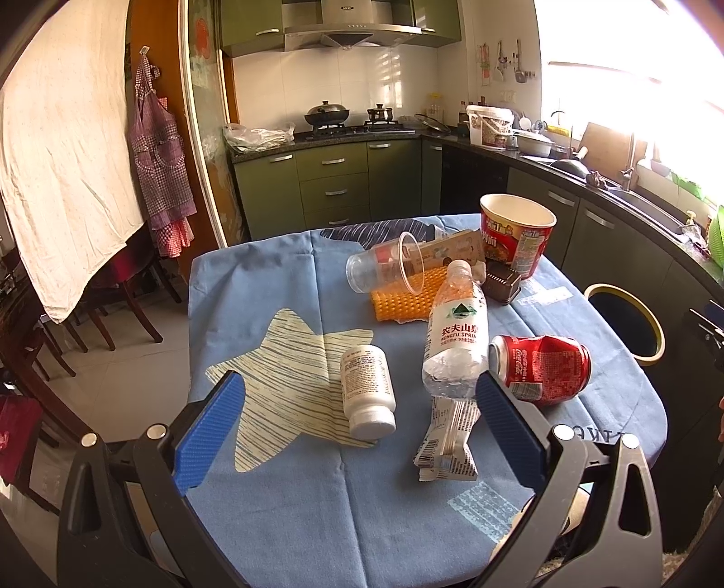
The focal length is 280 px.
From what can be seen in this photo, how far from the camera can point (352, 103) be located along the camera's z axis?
185.0 centimetres

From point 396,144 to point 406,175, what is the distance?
9.35 inches

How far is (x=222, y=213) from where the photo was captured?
128.0 cm

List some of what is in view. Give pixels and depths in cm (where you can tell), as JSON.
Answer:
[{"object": "red noodle bowl", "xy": [516, 235], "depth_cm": 34.8}, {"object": "dark tray", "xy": [500, 282], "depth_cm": 35.3}, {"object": "clear water bottle", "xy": [457, 335]}, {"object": "blue tablecloth", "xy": [272, 290], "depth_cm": 42.5}, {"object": "clear plastic cup", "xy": [385, 268]}, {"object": "hanging white cloth", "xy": [59, 149]}]

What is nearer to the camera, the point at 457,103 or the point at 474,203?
the point at 474,203

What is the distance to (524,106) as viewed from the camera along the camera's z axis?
48.10 inches

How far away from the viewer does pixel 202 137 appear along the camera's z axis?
1.01 m

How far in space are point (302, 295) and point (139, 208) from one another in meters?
1.10

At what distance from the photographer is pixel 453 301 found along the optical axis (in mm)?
282

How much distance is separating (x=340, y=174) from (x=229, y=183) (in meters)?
0.72

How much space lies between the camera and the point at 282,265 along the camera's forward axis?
1.561ft

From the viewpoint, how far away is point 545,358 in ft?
0.71

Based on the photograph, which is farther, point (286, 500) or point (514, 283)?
point (514, 283)

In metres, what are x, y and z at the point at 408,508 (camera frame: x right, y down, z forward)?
(0.040, 0.172, 0.176)

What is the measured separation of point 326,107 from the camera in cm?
156.1

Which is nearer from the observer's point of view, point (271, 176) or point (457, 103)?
point (271, 176)

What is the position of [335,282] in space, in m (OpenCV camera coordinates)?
(-0.036, -0.021, 0.428)

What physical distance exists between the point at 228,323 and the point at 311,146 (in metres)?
1.54
